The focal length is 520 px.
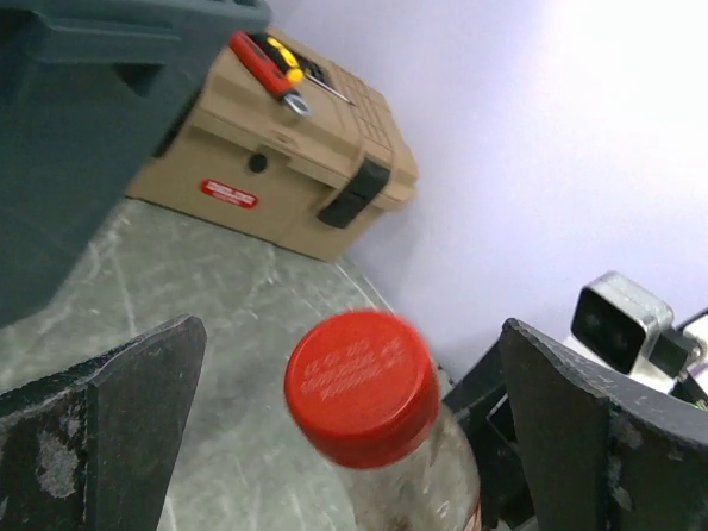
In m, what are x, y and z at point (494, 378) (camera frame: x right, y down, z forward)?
(0.078, 0.062, 0.280)

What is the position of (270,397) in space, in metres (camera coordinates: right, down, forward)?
(-0.093, 0.147, 0.580)

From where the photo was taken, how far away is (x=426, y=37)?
0.786 metres

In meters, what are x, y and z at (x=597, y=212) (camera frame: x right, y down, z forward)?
(0.343, -0.074, 0.707)

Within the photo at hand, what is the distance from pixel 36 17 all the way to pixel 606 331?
0.296m

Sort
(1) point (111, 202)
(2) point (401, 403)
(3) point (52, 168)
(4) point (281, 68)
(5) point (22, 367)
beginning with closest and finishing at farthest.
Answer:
(2) point (401, 403)
(3) point (52, 168)
(1) point (111, 202)
(5) point (22, 367)
(4) point (281, 68)

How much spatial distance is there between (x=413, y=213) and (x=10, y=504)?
80.5 centimetres

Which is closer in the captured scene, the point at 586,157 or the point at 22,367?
the point at 22,367

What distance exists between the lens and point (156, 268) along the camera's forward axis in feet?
1.959

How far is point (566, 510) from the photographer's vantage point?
9.6 cm

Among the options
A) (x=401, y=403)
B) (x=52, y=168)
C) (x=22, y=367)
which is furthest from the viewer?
(x=22, y=367)

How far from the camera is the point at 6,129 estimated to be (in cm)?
24.8

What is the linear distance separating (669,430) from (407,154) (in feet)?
2.229

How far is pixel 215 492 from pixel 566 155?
61.1 centimetres

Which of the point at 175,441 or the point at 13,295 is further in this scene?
the point at 13,295

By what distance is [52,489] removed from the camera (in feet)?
0.269

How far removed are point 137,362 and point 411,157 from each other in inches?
25.65

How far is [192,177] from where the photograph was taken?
2.053ft

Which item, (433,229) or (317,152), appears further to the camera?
(433,229)

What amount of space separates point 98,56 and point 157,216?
444 millimetres

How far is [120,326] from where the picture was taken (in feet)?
1.708

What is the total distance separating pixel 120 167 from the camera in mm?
359

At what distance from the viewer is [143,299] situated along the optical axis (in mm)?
558
